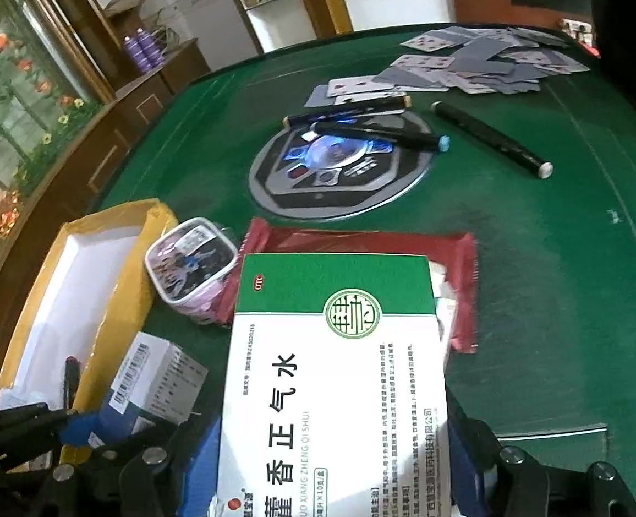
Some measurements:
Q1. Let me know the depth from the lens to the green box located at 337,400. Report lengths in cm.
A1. 9 centimeters or so.

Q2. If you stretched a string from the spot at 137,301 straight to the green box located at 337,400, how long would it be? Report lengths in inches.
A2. I get 10 inches.

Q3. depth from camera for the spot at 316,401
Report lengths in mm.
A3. 95 millimeters, roughly.

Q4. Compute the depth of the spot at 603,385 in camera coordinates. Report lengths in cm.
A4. Close to 14 centimeters.

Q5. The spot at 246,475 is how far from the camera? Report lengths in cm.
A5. The camera is 8 centimeters from the spot at 246,475.

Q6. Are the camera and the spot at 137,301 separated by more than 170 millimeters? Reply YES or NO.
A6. YES

